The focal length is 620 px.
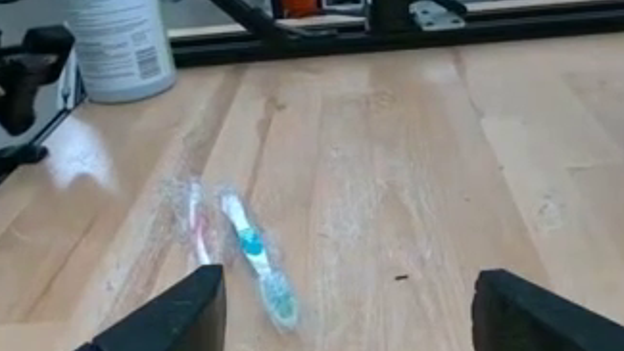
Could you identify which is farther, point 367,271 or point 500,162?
point 500,162

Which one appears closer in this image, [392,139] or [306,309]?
[306,309]

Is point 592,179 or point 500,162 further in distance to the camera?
point 500,162

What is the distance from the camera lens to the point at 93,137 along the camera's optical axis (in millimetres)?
590

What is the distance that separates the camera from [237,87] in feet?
2.193

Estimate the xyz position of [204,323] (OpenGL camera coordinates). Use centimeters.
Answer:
(-1.5, -2.1, -8.6)

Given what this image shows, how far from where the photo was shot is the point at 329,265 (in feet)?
1.246

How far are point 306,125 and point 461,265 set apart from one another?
239 millimetres

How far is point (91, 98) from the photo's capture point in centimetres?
67.5

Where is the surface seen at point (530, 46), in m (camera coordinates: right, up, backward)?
(0.239, 0.141, -0.692)

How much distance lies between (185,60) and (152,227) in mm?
355

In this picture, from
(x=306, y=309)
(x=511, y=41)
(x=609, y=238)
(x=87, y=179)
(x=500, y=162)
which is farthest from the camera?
(x=511, y=41)

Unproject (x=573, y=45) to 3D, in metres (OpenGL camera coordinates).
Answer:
(0.281, 0.141, -0.684)

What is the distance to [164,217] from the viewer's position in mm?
447

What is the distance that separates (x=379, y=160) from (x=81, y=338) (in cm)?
25.9

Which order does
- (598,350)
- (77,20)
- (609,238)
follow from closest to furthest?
(598,350) → (609,238) → (77,20)

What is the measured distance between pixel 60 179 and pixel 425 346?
1.134 ft

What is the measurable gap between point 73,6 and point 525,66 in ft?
1.515

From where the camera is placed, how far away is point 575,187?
433 mm

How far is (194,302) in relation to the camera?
8.8 cm

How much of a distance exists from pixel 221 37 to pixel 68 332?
0.500 meters

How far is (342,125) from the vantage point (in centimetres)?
55.8

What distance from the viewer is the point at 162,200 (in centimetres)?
47.0
